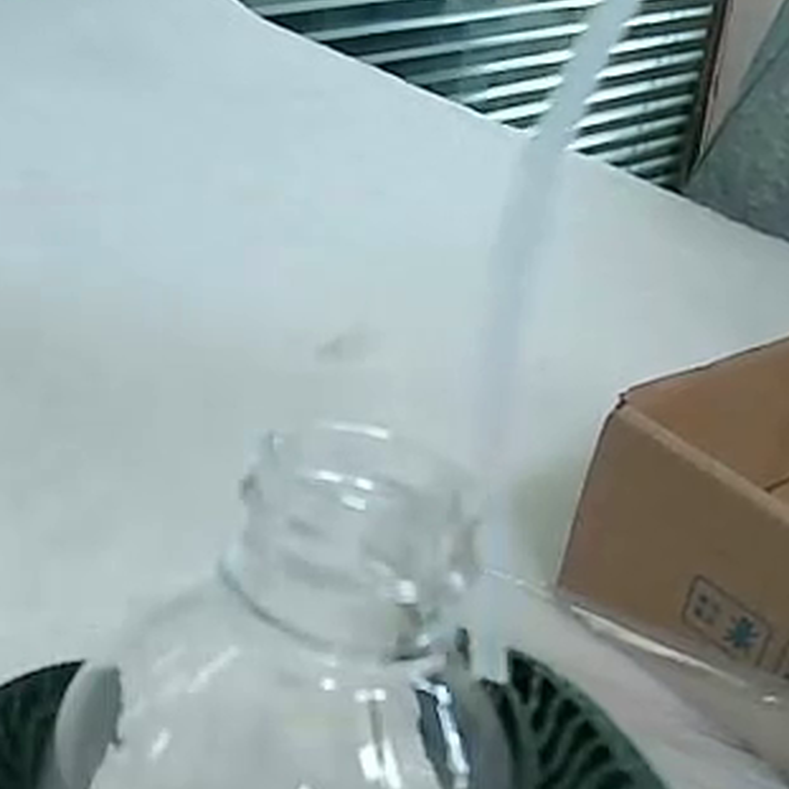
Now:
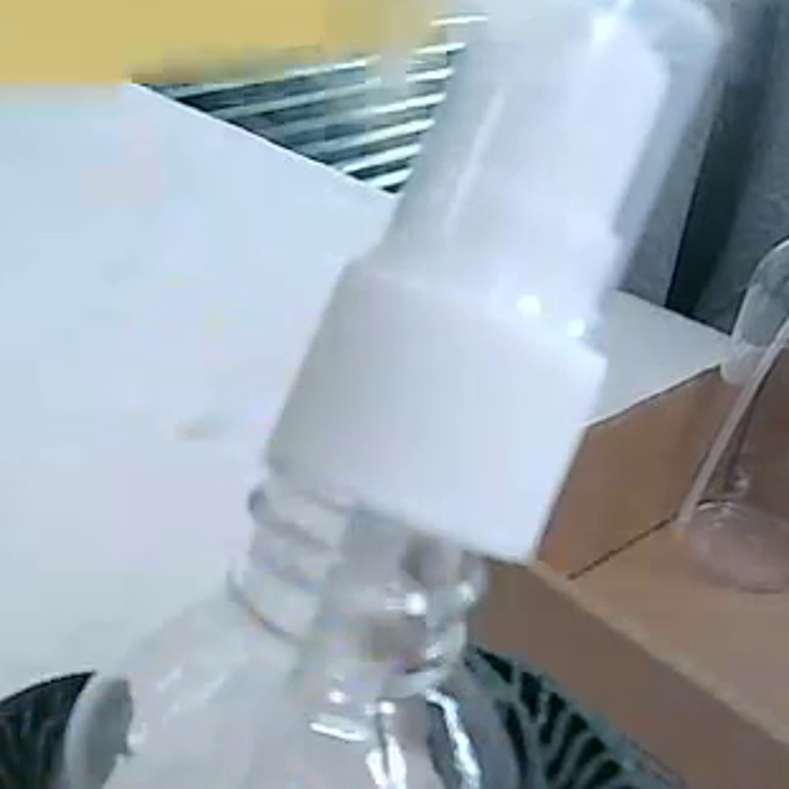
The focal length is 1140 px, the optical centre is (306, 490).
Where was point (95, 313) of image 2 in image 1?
[228, 238]
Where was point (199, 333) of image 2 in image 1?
[332, 262]
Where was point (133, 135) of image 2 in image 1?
[263, 72]
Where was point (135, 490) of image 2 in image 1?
[271, 409]
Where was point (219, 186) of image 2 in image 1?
[350, 123]
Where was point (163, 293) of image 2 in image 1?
[295, 222]
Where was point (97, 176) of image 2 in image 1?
[228, 109]
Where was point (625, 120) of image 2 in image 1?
moved
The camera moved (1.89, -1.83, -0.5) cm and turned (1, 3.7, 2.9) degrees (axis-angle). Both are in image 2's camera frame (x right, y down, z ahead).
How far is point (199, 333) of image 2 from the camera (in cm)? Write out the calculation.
Same point in image 1: (332, 262)
Lens distortion: small
With the camera's turn undone = (332, 262) rotated by (-1, -3.7, -2.9) degrees = (247, 283)
Shift in y = 283 - 333 = -50 px
Pixels from centre = 283 - 490 = -207 px
Depth = (focal length * move down - pixels from centre * move ahead) / shift = (1140 * (-1.83) - (-207) * (-0.5)) / (-50) = (-2086.2 - 103.5) / (-50) = -2189.7 / (-50) = 43.8 cm
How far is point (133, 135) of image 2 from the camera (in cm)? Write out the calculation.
Same point in image 1: (263, 72)
Lens distortion: small
With the camera's turn undone = (263, 72) rotated by (-1, -3.7, -2.9) degrees = (169, 97)
Shift in y = 97 - 135 = -38 px
Pixels from centre = 97 - 490 = -393 px
Depth = (focal length * move down - pixels from centre * move ahead) / shift = (1140 * (-1.83) - (-393) * (-0.5)) / (-38) = (-2086.2 - 196.5) / (-38) = -2282.7 / (-38) = 60.1 cm
